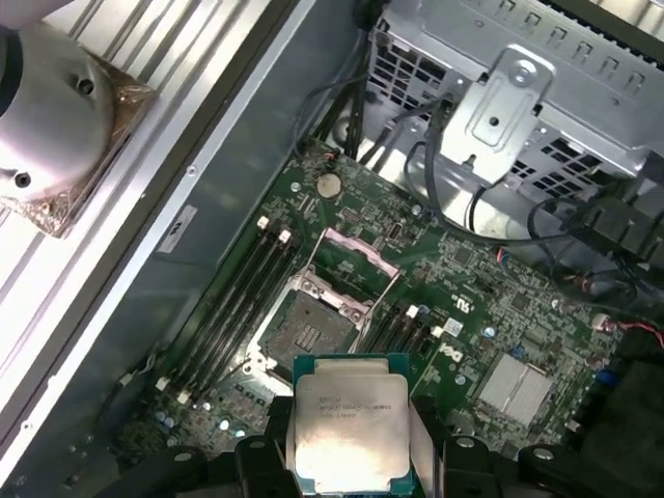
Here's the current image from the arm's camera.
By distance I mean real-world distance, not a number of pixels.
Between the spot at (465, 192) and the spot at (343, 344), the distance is 17 centimeters.
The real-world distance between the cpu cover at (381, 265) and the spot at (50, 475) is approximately 26 centimeters.
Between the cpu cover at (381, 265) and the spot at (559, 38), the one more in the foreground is the spot at (559, 38).
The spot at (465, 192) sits 35 centimeters from the camera.
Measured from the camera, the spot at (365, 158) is 36 centimeters away.
